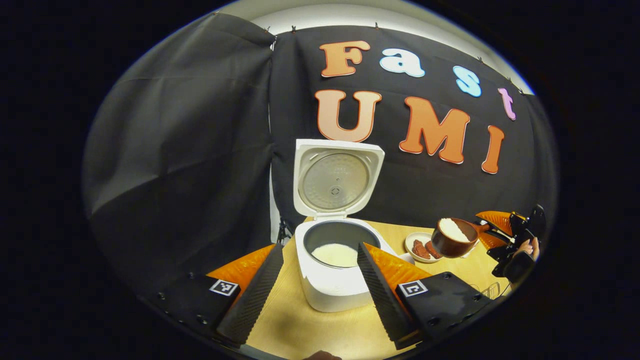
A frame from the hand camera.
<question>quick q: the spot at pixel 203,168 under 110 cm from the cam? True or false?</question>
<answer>true</answer>
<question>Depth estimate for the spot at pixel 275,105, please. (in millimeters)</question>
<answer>about 810 mm</answer>
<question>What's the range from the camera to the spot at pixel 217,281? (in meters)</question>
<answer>about 0.062 m</answer>
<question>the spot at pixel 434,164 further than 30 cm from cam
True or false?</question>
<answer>true</answer>
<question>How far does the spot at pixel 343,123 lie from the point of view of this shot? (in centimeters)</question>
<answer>about 72.8 cm</answer>
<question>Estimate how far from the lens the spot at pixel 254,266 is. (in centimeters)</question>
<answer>about 9.6 cm</answer>
